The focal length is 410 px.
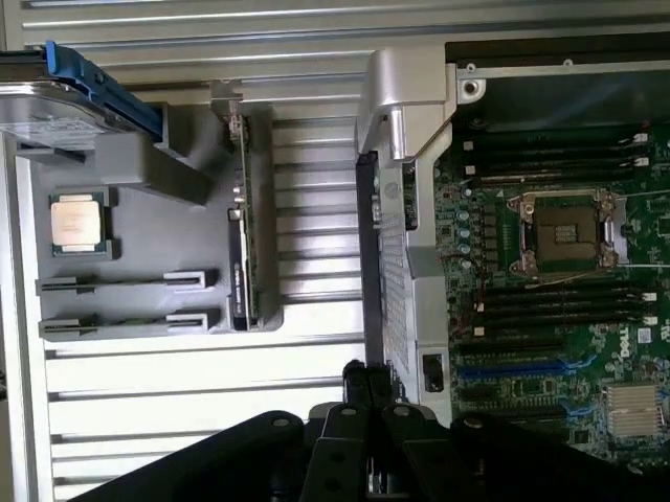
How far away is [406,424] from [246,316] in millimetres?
213

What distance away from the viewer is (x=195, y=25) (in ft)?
1.229

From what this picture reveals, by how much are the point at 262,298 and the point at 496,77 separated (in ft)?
0.770

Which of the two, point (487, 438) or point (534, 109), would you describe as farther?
point (534, 109)

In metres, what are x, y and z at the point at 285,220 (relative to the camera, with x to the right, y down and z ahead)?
(-0.045, -0.033, 0.379)

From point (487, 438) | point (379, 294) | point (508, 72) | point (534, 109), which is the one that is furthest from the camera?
point (379, 294)

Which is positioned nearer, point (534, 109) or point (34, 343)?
point (534, 109)

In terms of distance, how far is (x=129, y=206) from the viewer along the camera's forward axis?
0.364m

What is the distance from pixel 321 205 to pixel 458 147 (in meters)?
0.130

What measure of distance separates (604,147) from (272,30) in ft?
1.032

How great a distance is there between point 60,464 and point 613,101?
0.550m

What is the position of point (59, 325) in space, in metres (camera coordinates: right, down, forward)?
(-0.234, 0.060, 0.347)

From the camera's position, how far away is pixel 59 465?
0.379 metres

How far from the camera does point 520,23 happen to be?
0.373 meters

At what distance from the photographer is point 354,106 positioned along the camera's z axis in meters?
0.375

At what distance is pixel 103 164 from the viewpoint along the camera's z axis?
0.230 m

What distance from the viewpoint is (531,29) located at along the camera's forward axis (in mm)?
374

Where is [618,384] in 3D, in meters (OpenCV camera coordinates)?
(0.252, 0.115, 0.362)

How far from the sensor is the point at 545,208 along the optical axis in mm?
360

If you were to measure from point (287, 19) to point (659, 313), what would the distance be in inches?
16.85

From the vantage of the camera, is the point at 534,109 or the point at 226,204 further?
the point at 226,204

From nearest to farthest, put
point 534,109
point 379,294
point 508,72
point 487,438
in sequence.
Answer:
point 487,438, point 508,72, point 534,109, point 379,294

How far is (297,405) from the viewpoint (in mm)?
380
